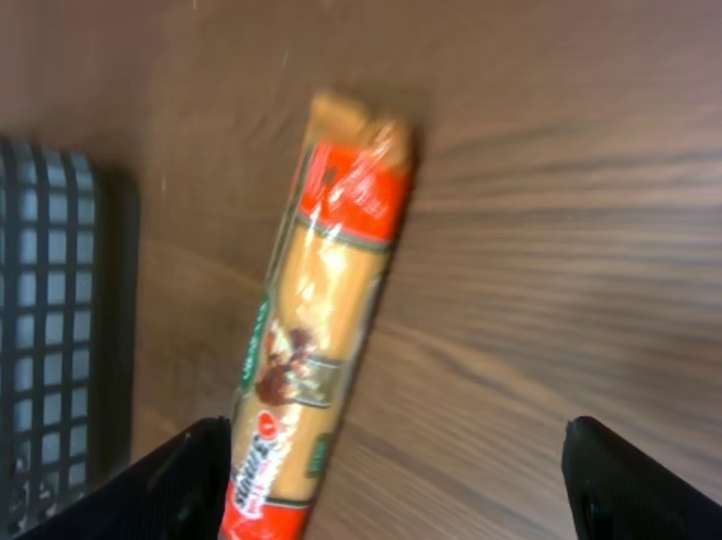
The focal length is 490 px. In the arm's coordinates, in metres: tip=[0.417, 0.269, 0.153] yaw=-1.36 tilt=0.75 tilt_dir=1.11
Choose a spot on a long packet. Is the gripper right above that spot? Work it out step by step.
Long packet: pixel (349, 187)
Where the gripper would land: (599, 348)
Error right in the image ≈ -0.124 m
Error up in the image ≈ 0.080 m
Image right, in the arm's axes = (cos(yaw), sin(yaw)) = (cos(-1.36), sin(-1.36)) = (0.209, -0.978)
Image up, in the arm's axes = (-sin(yaw), cos(yaw)) = (0.978, 0.209)
Move = error right × image right + error up × image up = -0.124 × (0.209, -0.978) + 0.080 × (0.978, 0.209) = (0.052, 0.138) m
Goal = tip + move = (0.417, 0.269) + (0.052, 0.138) = (0.469, 0.407) m
Distance to move = √(0.052² + 0.138²) = 0.147 m
Lined up (within 0.02 m)? 0.147 ≥ 0.02, so no
